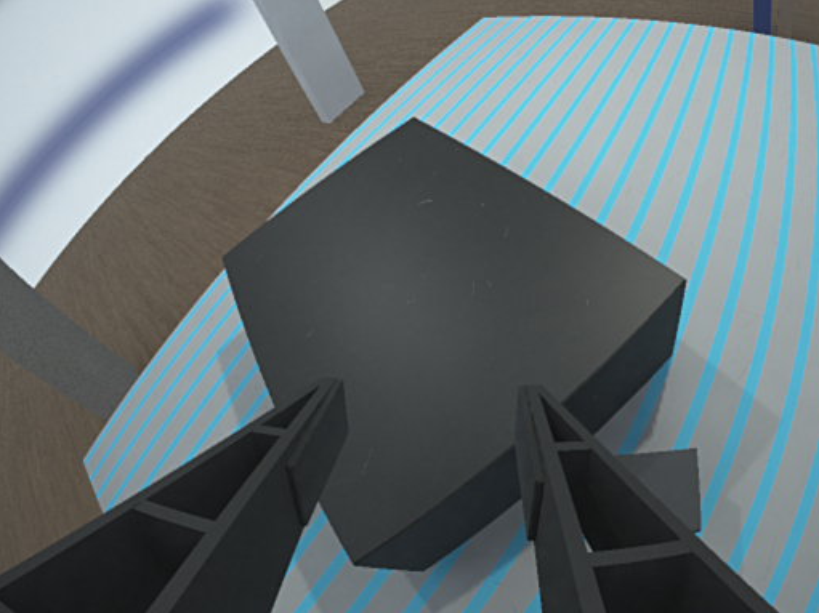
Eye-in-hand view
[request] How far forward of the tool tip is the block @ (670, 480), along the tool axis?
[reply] Approx. 2.4 centimeters
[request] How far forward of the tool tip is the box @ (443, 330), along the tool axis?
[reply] Approx. 6.8 centimeters
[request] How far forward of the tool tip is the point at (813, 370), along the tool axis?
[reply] Approx. 6.1 centimeters
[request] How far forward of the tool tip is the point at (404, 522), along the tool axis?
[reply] Approx. 1.0 centimeters
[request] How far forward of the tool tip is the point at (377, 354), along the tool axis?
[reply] Approx. 6.7 centimeters
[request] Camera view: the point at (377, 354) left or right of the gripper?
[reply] Left
